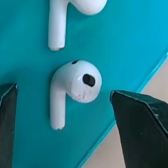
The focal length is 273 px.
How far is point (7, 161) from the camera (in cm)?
8.7
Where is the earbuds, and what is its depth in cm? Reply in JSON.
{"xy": [71, 86], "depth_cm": 9.6}
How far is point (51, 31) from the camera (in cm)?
9.5
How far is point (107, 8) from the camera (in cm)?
9.9
